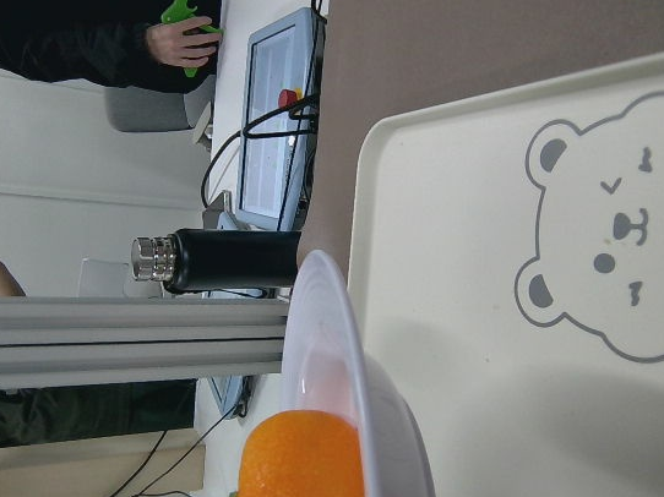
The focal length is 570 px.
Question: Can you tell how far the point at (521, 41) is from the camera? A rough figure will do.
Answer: Approx. 27 cm.

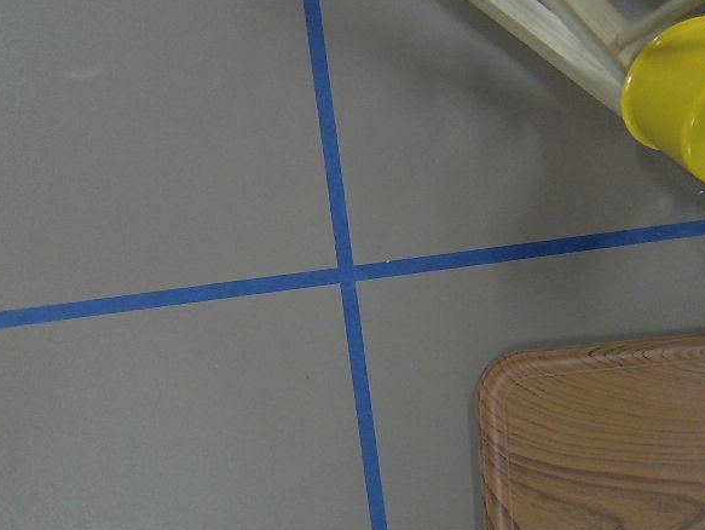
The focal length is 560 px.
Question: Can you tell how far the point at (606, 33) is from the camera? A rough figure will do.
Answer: Approx. 31 cm.

